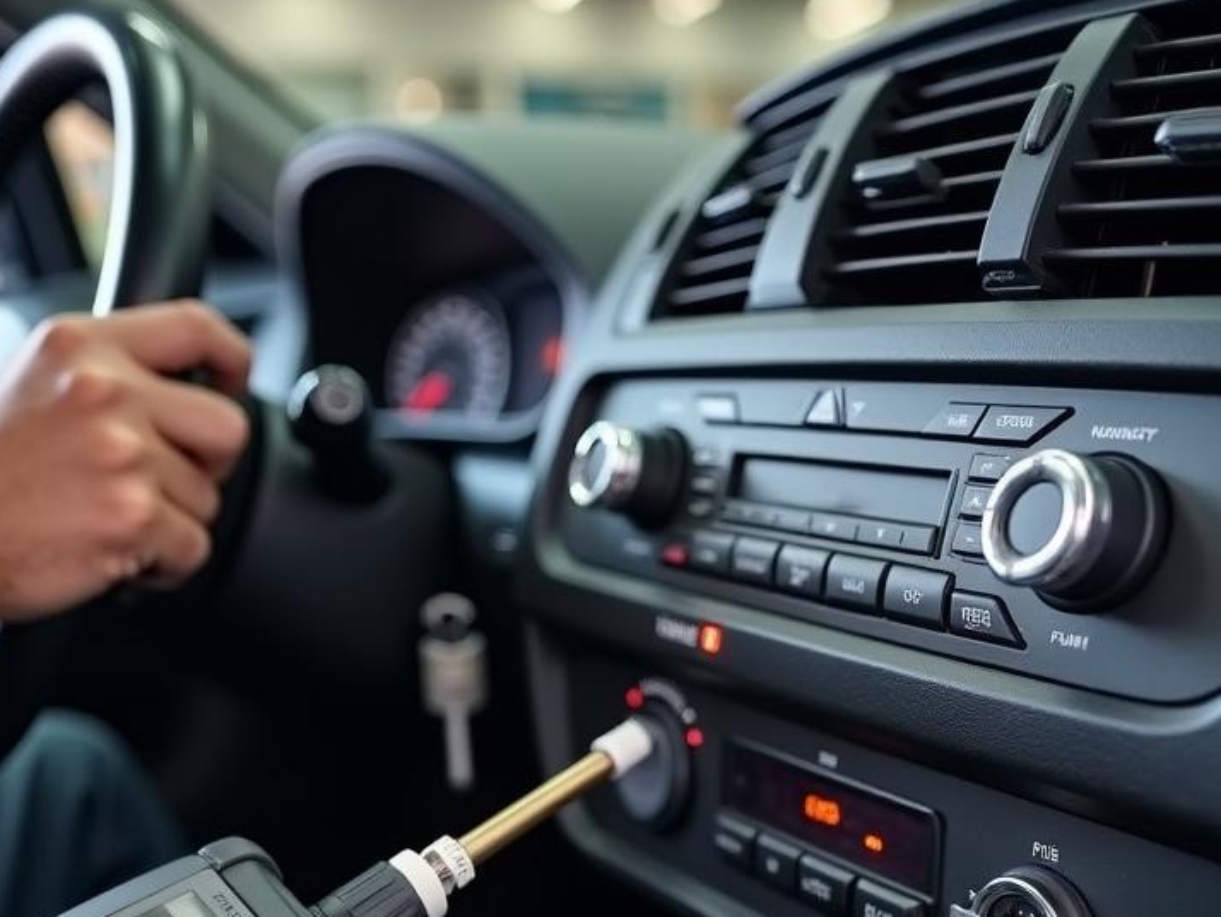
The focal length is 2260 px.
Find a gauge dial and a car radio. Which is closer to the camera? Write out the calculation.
Gauge dial: at (452, 358), depth ≈ 123.4 cm
Car radio: at (972, 517), depth ≈ 67.4 cm
Comparison: 67.4 < 123.4
Closer to the camera: car radio
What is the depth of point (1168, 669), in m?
0.62
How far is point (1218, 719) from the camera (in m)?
0.60
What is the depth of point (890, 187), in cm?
74.0
